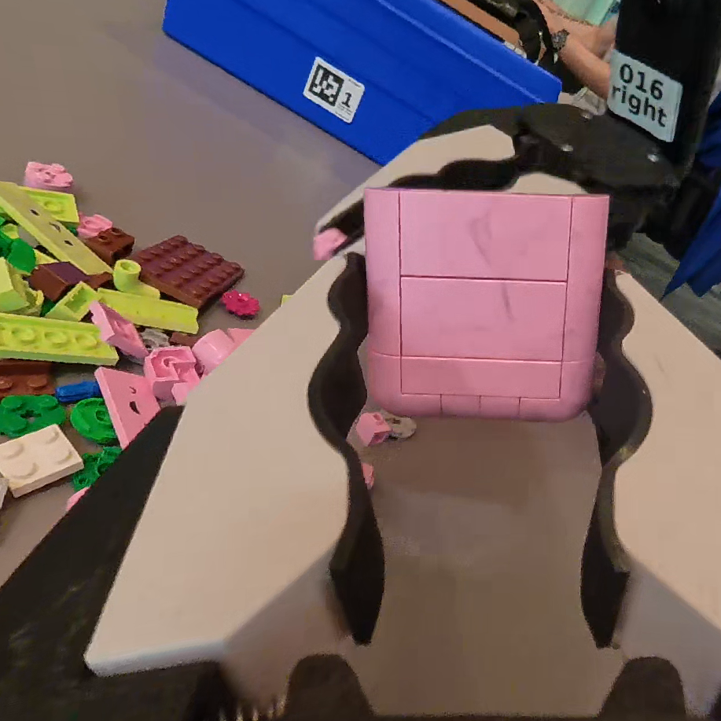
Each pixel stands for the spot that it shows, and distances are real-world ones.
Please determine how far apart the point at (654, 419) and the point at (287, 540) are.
5 centimetres.

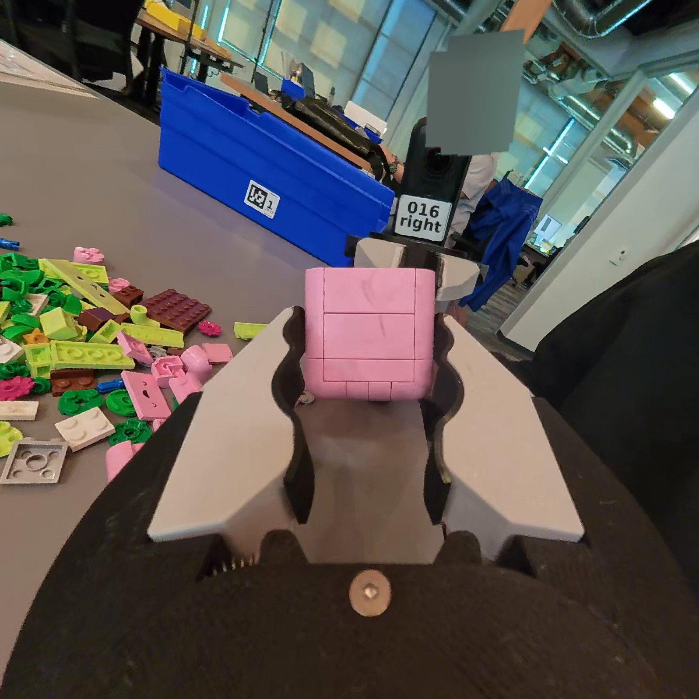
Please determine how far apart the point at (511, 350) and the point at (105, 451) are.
328 centimetres.

